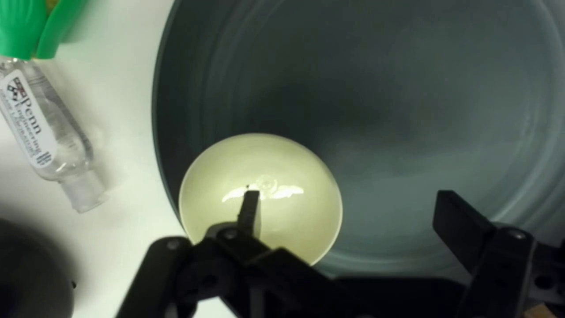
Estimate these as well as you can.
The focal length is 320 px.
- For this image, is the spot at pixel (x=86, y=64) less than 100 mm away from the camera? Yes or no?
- no
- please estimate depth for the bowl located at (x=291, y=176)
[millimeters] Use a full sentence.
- Seen from the camera, the bowl located at (x=291, y=176) lies at a depth of 160 mm.
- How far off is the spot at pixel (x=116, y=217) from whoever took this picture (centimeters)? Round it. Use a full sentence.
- The distance from the camera to the spot at pixel (x=116, y=217) is 22 cm.
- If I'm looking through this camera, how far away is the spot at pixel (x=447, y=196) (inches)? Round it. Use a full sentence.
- Measured from the camera, the spot at pixel (x=447, y=196) is 6 in away.
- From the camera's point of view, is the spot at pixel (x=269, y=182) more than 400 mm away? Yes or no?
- no
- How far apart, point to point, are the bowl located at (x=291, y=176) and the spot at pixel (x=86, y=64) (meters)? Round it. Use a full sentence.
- A string stretched from the bowl located at (x=291, y=176) to the spot at pixel (x=86, y=64) would measure 0.13 m.
